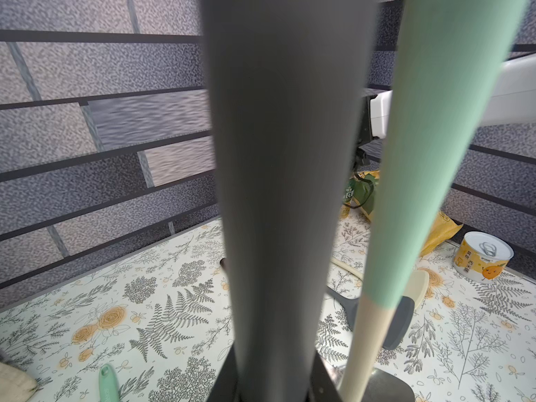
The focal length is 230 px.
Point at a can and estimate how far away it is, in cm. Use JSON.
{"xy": [484, 254], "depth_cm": 43.5}
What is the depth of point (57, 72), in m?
0.370
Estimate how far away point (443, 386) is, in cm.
31.7
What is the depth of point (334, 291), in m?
0.440
